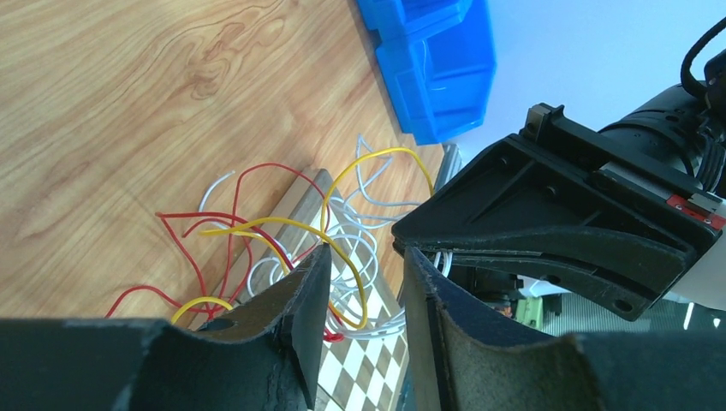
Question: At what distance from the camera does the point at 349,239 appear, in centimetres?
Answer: around 36.5 centimetres

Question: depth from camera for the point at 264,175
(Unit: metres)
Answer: around 0.300 metres

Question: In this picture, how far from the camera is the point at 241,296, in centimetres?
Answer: around 24.4 centimetres

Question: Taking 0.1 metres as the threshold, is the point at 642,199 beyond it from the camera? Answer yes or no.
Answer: yes

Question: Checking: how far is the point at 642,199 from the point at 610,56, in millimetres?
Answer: around 578 millimetres

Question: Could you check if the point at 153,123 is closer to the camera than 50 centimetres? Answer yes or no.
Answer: yes

